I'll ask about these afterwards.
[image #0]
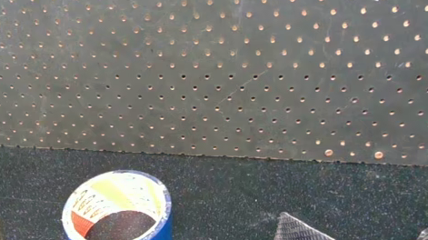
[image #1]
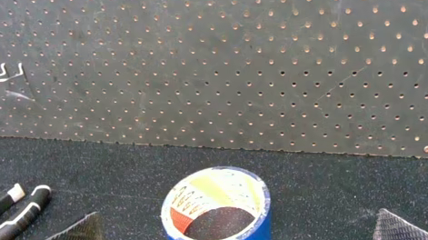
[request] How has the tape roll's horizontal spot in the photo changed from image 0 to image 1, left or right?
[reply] right
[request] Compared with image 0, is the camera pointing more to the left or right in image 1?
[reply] left
